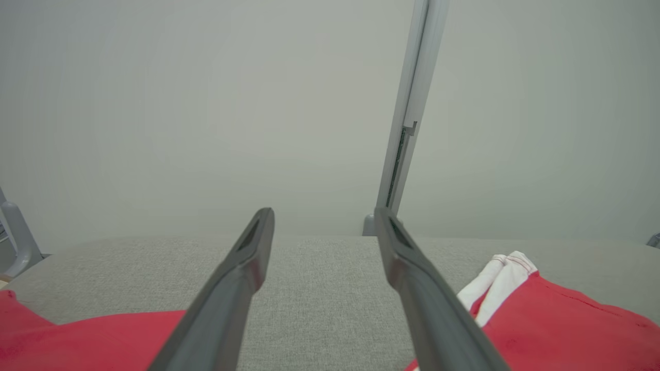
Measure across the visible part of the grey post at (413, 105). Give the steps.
Actual span ≈ 6.5 cm
Opposite edges: (396, 102), (424, 108)
Span in pixels = √((424 − 396)² + (108 − 102)²) = 29 px
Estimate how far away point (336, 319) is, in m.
0.241
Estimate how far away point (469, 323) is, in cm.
5.8
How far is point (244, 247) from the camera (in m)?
0.082
